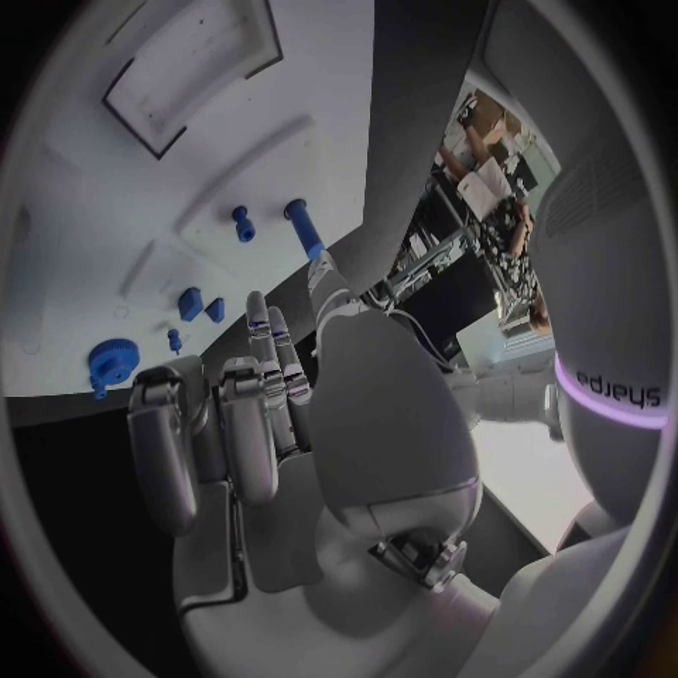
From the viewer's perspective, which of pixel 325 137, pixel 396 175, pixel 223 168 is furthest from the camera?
pixel 396 175

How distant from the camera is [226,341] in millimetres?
308

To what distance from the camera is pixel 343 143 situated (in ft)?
0.406

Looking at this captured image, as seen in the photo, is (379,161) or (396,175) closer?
(379,161)

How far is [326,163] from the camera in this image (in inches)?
5.19

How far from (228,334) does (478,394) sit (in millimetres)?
527

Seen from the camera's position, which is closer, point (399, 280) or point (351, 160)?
point (351, 160)

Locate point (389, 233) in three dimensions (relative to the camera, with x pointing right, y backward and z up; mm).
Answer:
(110, -347, 167)

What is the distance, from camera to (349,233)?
0.875ft

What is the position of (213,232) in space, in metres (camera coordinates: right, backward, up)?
(-0.091, -0.119, 0.065)

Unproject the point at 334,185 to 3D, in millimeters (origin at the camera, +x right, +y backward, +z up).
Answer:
(0, -159, 117)

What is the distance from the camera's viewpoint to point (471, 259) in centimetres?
98.5

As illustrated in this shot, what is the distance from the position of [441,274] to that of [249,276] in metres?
1.289

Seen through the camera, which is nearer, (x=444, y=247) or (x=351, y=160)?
(x=351, y=160)

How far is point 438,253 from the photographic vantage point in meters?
1.048

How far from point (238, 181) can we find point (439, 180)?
1.425 m

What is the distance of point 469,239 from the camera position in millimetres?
991

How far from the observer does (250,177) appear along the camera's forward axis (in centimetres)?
10.3

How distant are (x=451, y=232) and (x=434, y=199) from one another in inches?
8.45

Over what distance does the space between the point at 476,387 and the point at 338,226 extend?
0.412m

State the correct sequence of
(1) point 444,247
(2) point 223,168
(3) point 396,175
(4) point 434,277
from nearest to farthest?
(2) point 223,168
(3) point 396,175
(1) point 444,247
(4) point 434,277

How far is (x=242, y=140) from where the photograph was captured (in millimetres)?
81

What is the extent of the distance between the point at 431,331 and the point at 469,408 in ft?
3.412
